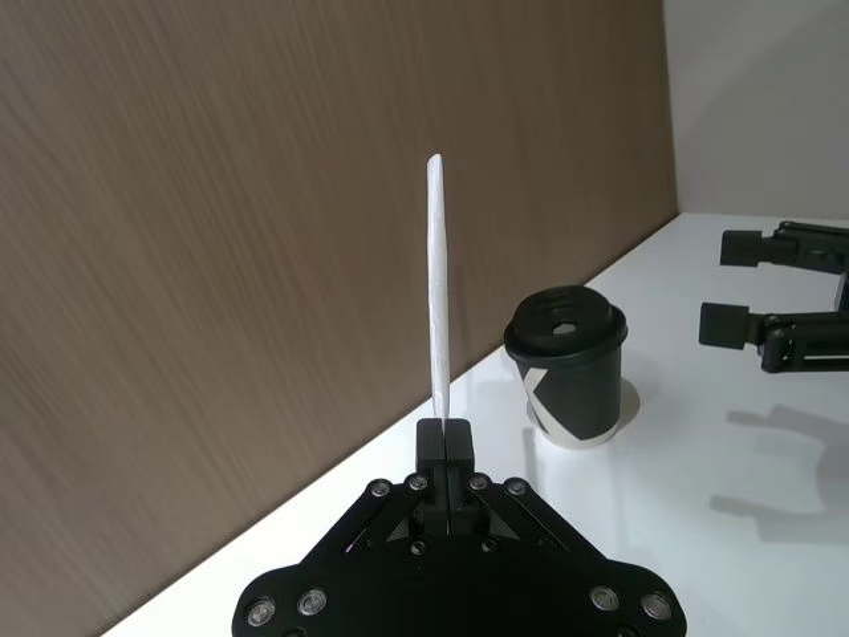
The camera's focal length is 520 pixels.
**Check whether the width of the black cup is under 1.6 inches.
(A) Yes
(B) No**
B

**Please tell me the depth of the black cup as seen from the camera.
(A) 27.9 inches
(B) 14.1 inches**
B

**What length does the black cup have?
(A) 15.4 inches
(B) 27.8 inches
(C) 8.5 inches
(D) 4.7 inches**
D

